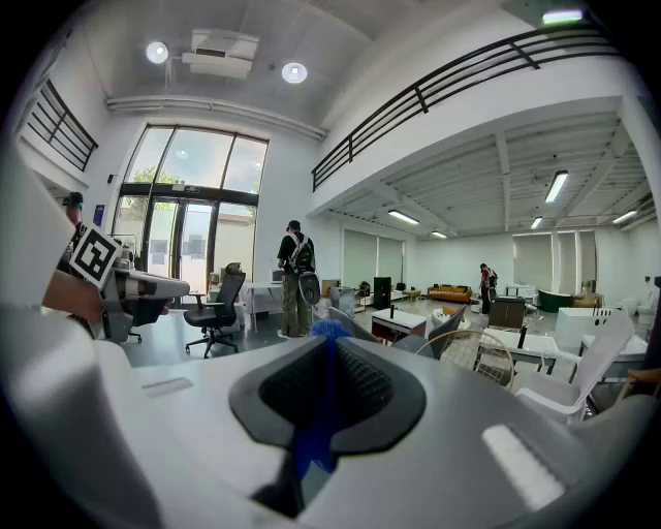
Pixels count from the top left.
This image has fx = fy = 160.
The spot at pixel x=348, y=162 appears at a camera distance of 2.65 meters.
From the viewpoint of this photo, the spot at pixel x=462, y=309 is 0.86 meters away.
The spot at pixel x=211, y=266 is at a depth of 2.90 meters.
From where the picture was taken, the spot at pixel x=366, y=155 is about 2.00 meters away.
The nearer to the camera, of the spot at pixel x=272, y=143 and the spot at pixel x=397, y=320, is the spot at pixel x=397, y=320.
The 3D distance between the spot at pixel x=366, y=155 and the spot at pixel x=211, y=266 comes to 3.67 meters.
